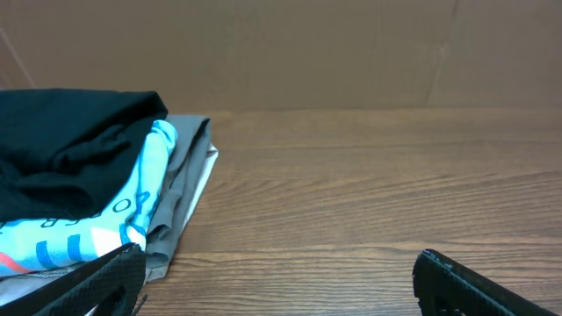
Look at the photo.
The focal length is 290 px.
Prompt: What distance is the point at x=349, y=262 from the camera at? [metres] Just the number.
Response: 0.292

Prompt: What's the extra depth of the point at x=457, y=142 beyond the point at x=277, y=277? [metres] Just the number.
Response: 0.228

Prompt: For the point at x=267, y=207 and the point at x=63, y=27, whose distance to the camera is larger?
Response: point at x=63, y=27

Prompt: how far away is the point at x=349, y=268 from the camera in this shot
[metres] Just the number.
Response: 0.285

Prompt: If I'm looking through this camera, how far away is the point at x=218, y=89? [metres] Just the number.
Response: 0.583

